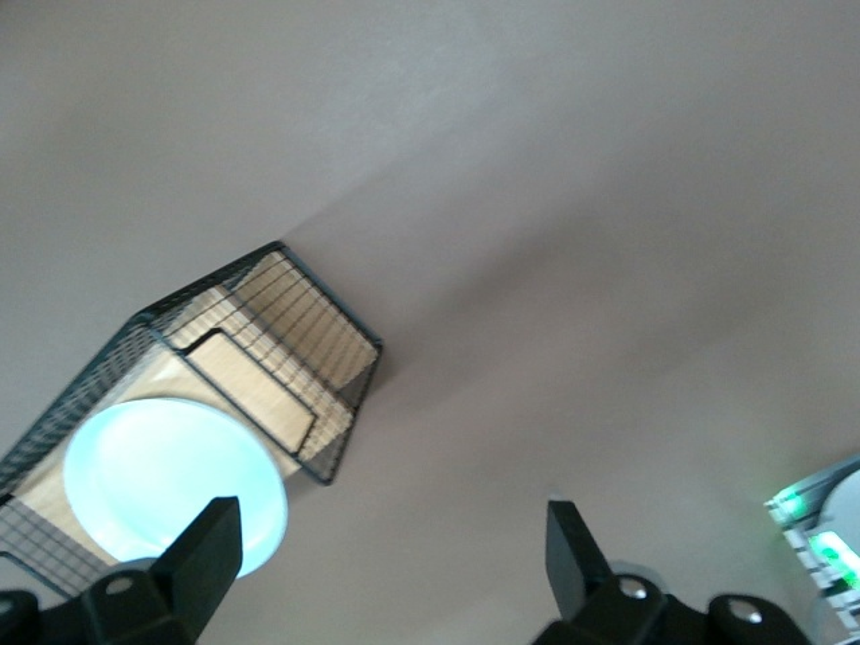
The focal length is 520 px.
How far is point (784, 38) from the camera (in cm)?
44.8
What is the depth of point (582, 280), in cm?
53.2
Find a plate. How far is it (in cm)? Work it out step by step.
Location: (148, 462)
Edge pixels: (65, 469), (285, 496)
Span in pixels = √((285 − 65)² + (496 − 469)²) = 222 px
Physical span ≈ 18.4 cm
Depth = focal length × physical span / span in pixels = 520 × 18.4 / 222 = 43.1 cm
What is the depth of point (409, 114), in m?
0.485
